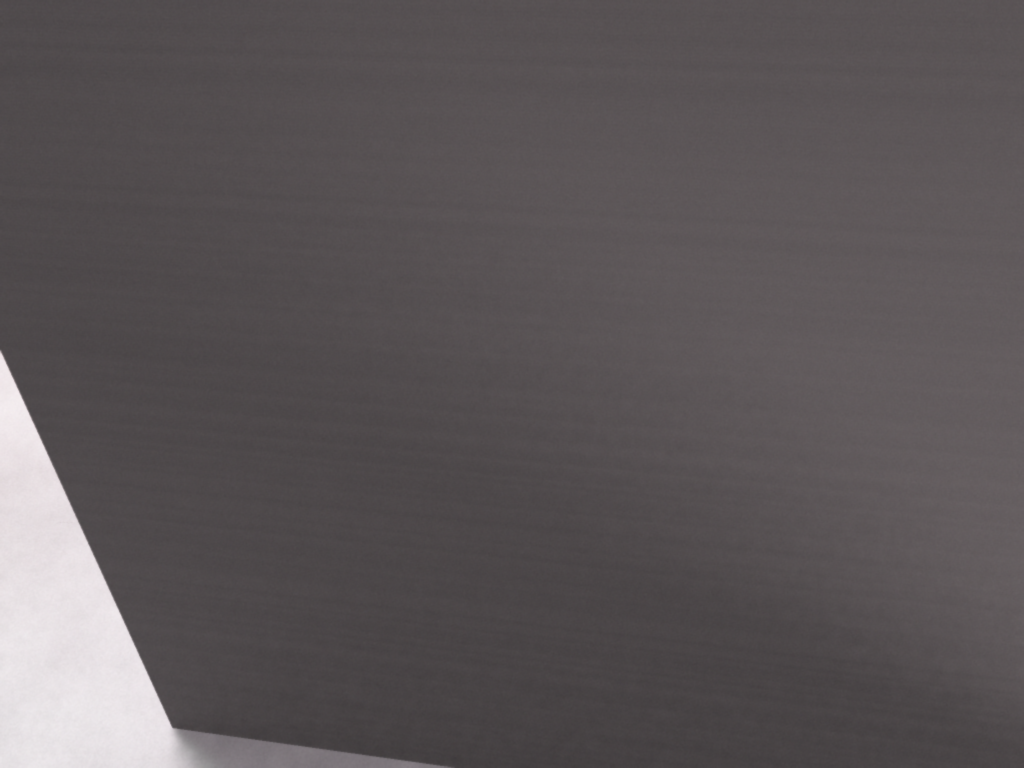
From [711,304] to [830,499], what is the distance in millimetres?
47

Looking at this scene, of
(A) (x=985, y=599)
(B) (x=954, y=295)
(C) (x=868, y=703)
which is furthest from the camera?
(C) (x=868, y=703)

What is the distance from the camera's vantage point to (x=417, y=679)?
0.218m

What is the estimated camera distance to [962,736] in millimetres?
198

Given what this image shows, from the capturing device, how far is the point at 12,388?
0.376 m

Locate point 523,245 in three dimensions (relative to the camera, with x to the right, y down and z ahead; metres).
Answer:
(0.002, -0.021, 0.140)

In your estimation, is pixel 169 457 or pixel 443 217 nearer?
pixel 443 217

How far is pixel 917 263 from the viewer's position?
0.132 metres

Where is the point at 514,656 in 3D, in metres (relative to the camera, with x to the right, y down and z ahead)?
(0.001, 0.062, 0.206)

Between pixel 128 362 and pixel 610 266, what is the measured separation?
9.3 centimetres

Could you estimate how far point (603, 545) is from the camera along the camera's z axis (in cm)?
17.9

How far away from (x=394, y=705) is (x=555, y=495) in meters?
0.089

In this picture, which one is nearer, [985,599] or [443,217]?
[443,217]

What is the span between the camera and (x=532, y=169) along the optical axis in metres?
0.132

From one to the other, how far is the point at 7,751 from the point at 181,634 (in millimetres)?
73

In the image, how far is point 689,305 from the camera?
0.467 feet

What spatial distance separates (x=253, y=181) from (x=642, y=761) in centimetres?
16.7

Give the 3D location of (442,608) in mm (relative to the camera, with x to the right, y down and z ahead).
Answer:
(-15, 49, 199)

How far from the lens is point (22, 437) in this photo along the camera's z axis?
0.351 m

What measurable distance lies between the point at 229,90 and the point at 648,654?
0.141 metres

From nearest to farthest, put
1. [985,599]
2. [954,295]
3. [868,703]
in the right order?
[954,295] → [985,599] → [868,703]

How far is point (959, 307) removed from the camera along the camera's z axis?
13.5cm
